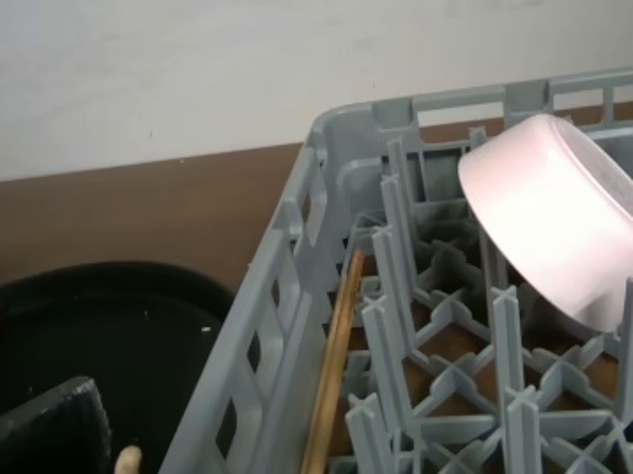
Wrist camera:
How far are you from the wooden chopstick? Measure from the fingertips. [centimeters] 21.0 cm.
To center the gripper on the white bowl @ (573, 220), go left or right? Right.
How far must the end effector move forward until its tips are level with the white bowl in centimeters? 15.7 cm.
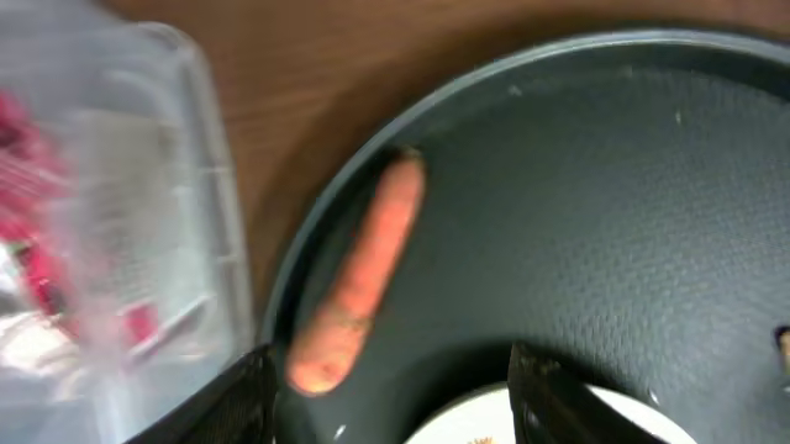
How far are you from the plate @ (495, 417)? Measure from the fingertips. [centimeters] 14.5 cm.
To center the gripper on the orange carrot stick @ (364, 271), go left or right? Left.
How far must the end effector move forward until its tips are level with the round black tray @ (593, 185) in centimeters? 11.7 cm.
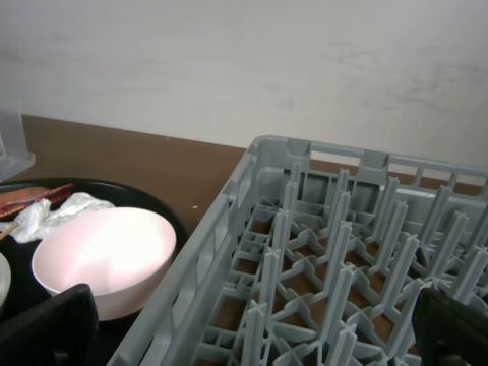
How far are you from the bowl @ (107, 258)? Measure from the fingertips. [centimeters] 28.8 cm.
